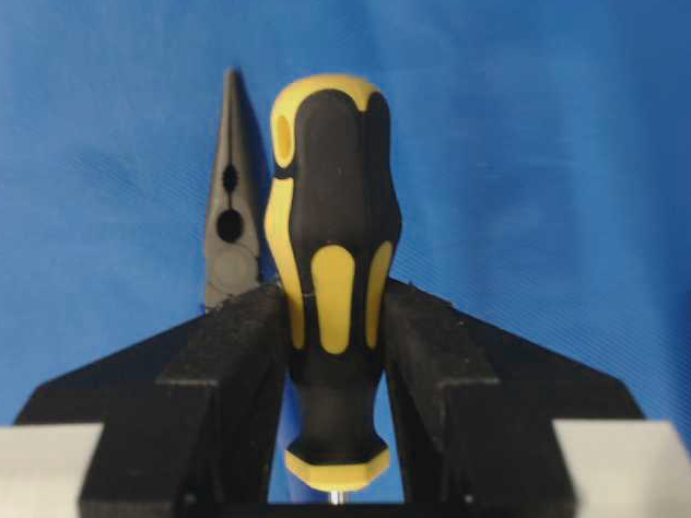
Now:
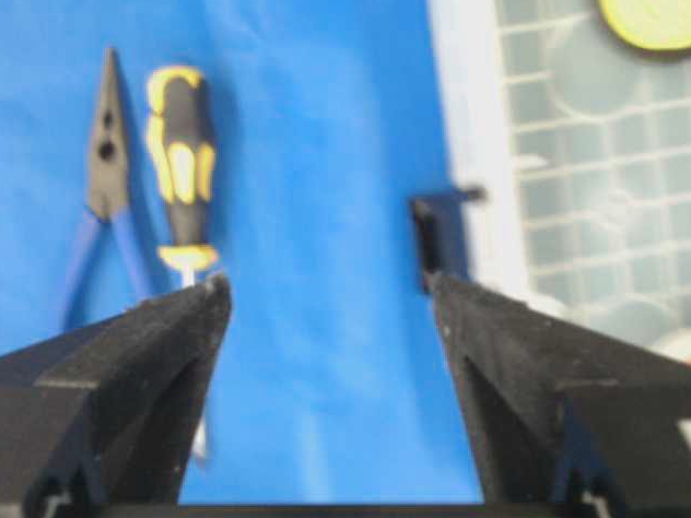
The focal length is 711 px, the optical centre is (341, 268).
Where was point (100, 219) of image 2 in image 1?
hidden
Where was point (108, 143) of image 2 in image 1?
[230, 212]
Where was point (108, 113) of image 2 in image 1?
[230, 167]
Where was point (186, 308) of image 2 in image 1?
on the gripper
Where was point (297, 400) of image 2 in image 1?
out of view
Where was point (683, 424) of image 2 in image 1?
on the gripper
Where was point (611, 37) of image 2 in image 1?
out of view
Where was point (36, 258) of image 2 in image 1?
hidden
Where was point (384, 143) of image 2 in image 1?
[649, 199]
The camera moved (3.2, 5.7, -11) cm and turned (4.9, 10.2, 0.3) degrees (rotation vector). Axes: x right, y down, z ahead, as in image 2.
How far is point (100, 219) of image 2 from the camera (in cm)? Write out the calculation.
Same point in image 1: hidden, so can't triangulate
Depth ~ 31.8 cm
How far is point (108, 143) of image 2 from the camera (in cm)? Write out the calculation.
Same point in image 1: (230, 212)
Lens distortion: small
Without the rotation = (230, 212) rotated by (-4.9, -10.2, -0.3) degrees = (96, 273)
Shift in y = 273 - 143 = 130 px
Pixels from centre = 273 - 268 = 5 px
Depth = (focal length * move down - pixels from centre * move ahead) / shift = (711 * 5.7 - 5 * (-11)) / 130 = (4052.7 - (-55)) / 130 = 4107.7 / 130 = 31.6 cm
